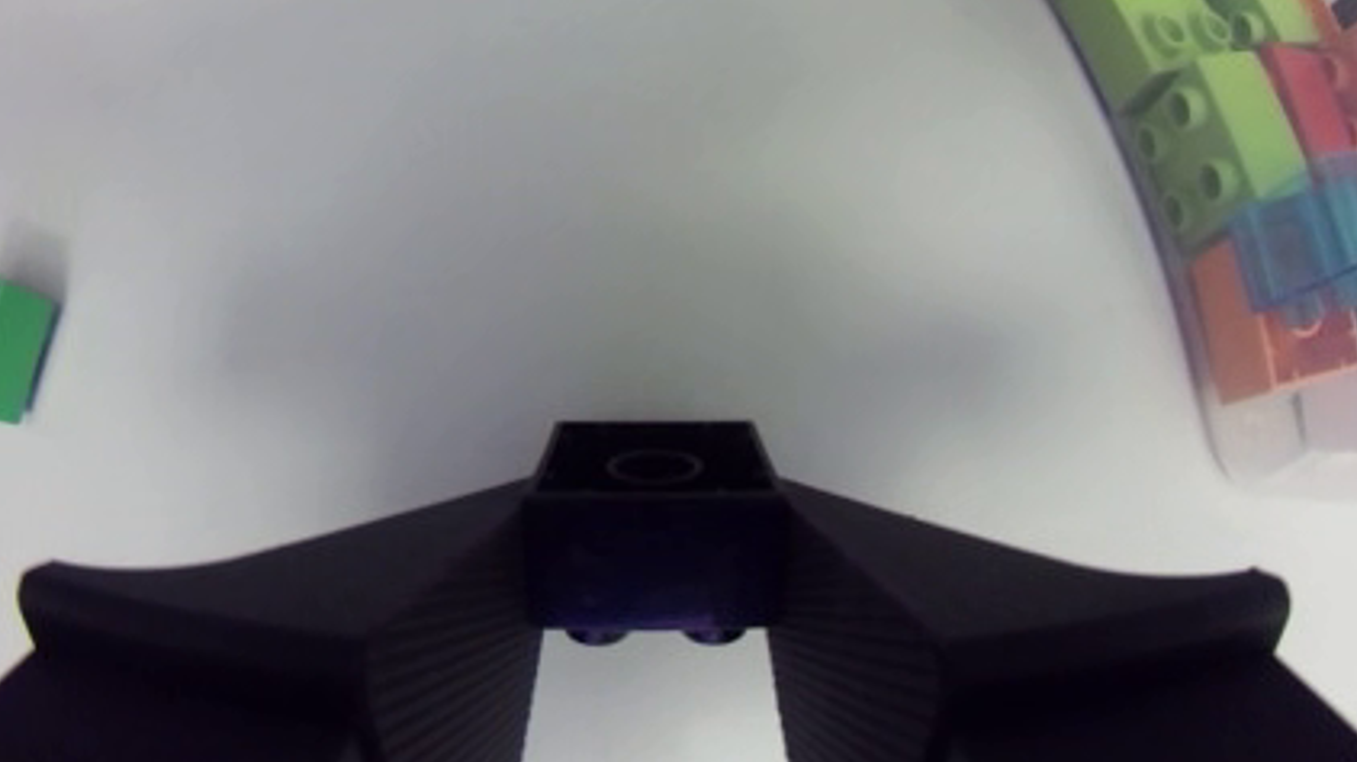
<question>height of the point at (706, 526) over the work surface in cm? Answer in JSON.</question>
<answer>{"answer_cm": 3.8}</answer>
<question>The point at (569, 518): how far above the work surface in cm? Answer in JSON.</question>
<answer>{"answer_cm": 3.9}</answer>
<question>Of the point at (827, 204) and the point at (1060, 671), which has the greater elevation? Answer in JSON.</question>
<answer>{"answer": "point at (1060, 671)"}</answer>
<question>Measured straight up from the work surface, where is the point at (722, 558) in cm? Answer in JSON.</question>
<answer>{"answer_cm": 3.6}</answer>
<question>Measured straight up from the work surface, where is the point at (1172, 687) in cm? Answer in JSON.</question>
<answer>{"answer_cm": 8.5}</answer>
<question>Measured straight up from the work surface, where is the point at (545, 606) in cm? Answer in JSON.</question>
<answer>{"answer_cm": 3.4}</answer>
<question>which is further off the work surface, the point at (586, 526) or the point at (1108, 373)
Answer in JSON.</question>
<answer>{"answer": "point at (586, 526)"}</answer>
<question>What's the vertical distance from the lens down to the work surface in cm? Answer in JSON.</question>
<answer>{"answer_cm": 12.7}</answer>
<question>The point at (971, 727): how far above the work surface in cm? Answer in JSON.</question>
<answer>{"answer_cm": 8.4}</answer>
